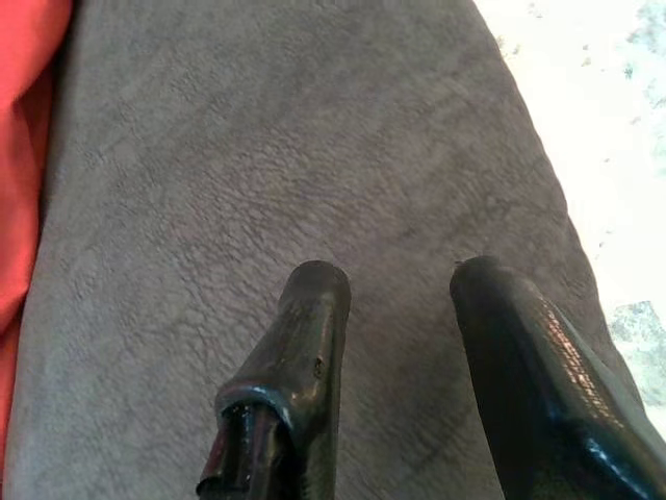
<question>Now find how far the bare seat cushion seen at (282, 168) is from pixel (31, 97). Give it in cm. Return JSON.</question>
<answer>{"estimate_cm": 15.1}</answer>
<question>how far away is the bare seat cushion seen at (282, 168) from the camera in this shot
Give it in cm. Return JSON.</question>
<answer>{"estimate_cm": 15.5}</answer>
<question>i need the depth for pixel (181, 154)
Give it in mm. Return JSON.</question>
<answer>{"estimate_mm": 173}</answer>
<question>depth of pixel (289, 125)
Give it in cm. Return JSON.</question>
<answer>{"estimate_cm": 16.1}</answer>
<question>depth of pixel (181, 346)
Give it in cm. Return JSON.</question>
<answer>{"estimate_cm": 14.6}</answer>
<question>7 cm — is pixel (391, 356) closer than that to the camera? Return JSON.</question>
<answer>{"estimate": false}</answer>
